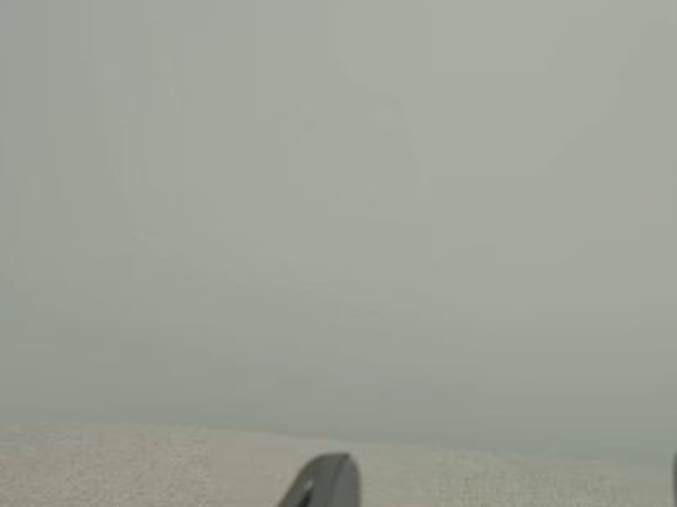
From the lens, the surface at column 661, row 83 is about 25.9 in away.
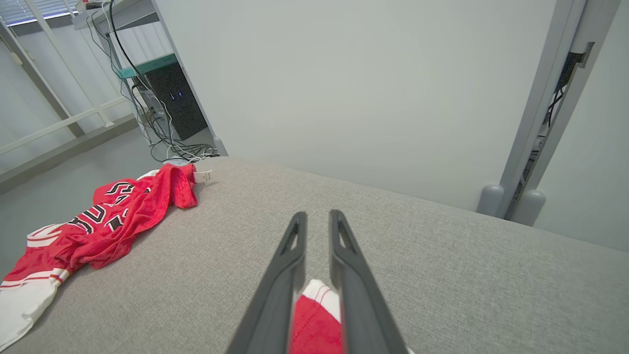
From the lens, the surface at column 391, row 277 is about 9.1 in away.
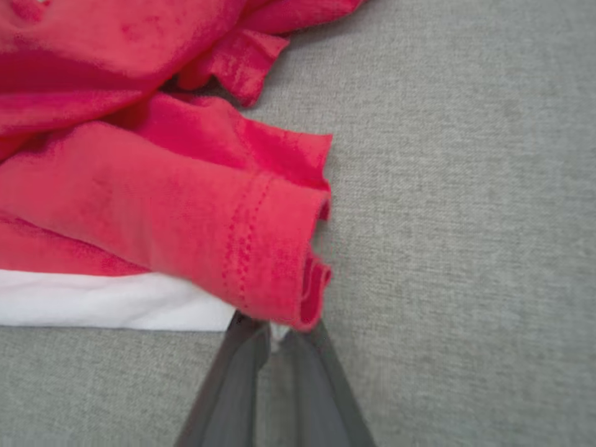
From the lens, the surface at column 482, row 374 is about 3.2 in away.
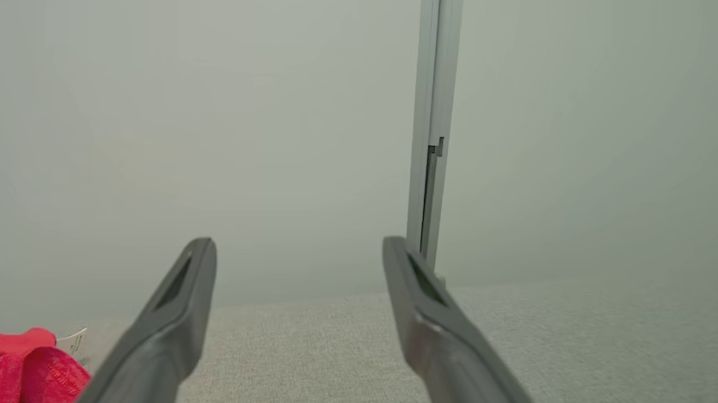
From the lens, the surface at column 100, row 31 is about 22.3 in away.
